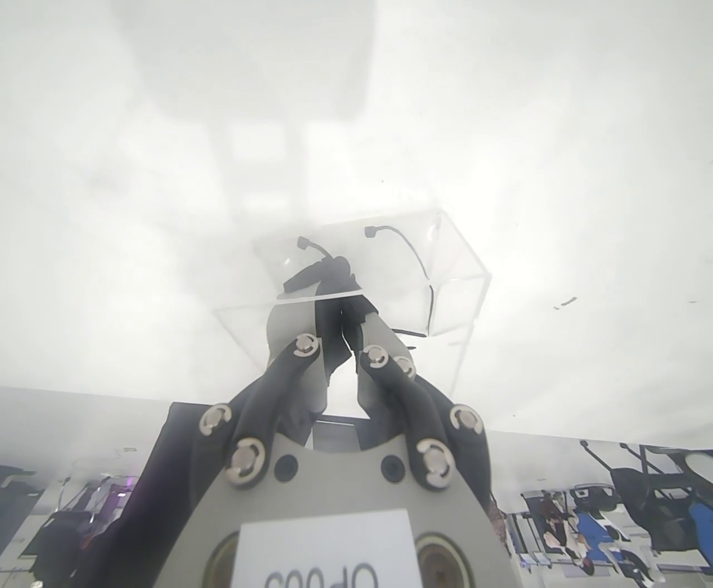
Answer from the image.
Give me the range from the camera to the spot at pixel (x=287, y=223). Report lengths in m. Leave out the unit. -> 0.110
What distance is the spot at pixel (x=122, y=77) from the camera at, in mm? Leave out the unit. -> 76
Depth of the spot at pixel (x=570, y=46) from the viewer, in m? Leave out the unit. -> 0.072
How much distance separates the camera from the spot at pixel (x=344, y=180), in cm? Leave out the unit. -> 9.7
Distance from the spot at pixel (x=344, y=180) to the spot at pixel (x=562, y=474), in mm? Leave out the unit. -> 5185
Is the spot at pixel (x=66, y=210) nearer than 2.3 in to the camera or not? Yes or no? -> no
